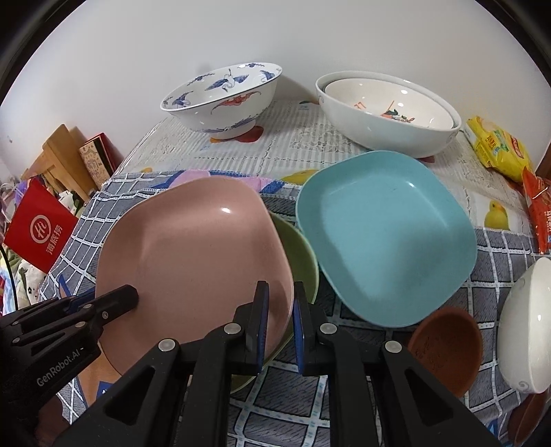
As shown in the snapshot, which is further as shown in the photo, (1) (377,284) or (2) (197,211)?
(2) (197,211)

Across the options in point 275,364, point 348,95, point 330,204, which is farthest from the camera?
point 348,95

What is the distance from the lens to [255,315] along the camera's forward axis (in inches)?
3.24

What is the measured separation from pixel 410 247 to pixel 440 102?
0.240 metres

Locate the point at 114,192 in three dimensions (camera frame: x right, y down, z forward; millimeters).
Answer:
(-268, -68, 261)

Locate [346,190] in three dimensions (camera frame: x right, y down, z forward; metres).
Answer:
(0.061, -0.040, 0.184)

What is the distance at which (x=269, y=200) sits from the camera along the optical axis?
193mm

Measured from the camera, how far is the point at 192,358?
0.199ft

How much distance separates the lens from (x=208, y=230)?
0.537ft

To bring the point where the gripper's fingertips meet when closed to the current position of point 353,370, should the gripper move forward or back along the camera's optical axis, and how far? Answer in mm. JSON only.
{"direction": "back", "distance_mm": 76}

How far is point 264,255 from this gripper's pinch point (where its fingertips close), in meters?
0.027

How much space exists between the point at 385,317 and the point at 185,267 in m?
0.148

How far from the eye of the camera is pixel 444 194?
14.9 centimetres

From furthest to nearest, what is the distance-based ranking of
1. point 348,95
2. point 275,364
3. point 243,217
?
point 348,95 → point 243,217 → point 275,364

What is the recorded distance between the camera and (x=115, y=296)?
11.0 cm

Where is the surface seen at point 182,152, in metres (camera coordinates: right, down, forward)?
(-0.150, -0.125, 0.282)

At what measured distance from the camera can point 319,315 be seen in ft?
0.277

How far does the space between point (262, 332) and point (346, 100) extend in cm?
31.8

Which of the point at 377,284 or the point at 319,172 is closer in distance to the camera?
the point at 377,284

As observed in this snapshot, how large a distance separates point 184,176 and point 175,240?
0.332 feet

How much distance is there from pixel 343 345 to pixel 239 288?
8.5 cm

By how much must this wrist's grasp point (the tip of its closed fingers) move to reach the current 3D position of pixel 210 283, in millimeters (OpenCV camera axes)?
(-50, -2, 11)

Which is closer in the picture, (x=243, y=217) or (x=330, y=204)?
(x=243, y=217)

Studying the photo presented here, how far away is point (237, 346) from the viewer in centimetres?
6.8

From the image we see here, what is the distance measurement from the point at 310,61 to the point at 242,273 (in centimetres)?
34.9

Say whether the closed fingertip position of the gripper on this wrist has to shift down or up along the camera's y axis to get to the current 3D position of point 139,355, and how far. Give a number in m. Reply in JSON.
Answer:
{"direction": "down", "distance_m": 0.047}

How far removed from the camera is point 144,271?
149 mm
